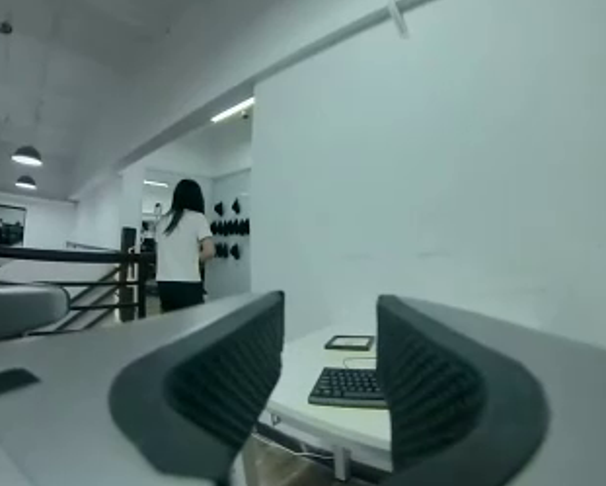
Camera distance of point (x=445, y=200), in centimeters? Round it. 99 cm
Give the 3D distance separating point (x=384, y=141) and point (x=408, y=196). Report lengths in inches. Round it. 10 in
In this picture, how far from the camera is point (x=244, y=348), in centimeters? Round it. 10 cm
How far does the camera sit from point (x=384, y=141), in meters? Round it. 1.14 m
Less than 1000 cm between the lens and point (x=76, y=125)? Yes
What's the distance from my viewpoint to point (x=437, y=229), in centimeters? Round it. 102 cm
